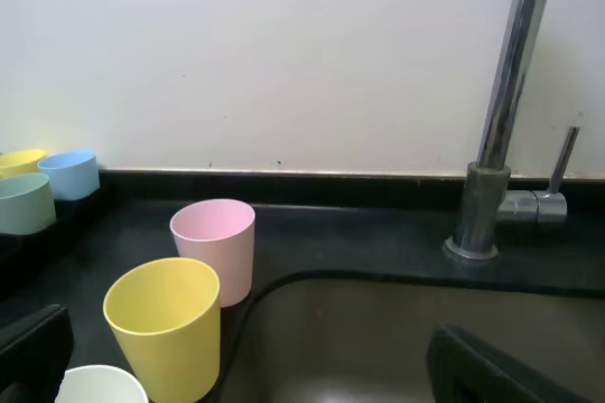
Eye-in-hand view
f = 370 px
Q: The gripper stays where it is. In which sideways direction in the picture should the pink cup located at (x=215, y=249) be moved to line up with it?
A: Right.
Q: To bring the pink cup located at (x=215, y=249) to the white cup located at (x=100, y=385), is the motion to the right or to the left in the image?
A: Left.
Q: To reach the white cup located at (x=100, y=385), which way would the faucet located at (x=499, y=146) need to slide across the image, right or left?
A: Left.
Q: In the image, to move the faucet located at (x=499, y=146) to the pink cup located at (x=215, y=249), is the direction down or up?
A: Down.
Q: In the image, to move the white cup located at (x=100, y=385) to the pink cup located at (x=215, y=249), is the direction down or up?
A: Up.
